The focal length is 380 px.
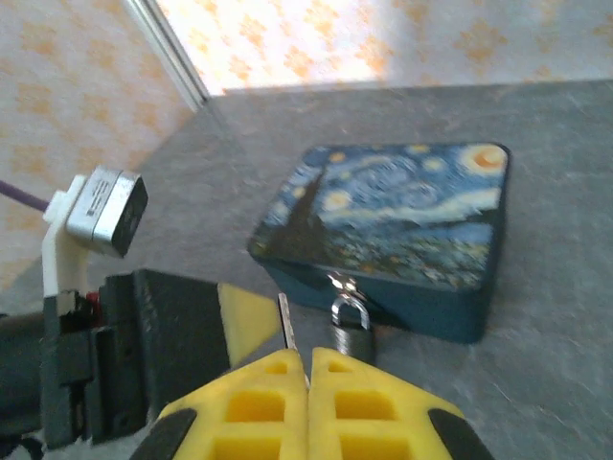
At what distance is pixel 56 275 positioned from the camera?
174 millimetres

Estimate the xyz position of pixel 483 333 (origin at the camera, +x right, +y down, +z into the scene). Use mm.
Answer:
(118, 72, 254)

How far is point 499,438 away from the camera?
21.4cm

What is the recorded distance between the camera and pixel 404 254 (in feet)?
0.764

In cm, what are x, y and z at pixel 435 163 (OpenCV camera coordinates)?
(9.3, -4.7, 27.7)

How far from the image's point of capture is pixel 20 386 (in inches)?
6.28

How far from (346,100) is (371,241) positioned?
0.358 meters

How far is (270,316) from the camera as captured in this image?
0.183 meters

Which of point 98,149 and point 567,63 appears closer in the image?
point 567,63

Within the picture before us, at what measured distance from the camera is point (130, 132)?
72.3 cm

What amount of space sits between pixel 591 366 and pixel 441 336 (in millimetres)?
86

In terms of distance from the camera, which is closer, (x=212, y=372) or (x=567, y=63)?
(x=212, y=372)

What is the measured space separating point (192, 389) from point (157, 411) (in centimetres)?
1.4

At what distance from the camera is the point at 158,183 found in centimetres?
58.3

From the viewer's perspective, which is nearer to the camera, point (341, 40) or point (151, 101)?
point (341, 40)

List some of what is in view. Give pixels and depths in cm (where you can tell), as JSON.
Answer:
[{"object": "padlock", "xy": [351, 324], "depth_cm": 26.6}, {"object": "blue box", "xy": [402, 220], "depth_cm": 25.1}, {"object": "key", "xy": [285, 328]}]

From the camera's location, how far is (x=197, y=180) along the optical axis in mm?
545

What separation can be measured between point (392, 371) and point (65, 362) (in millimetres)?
199
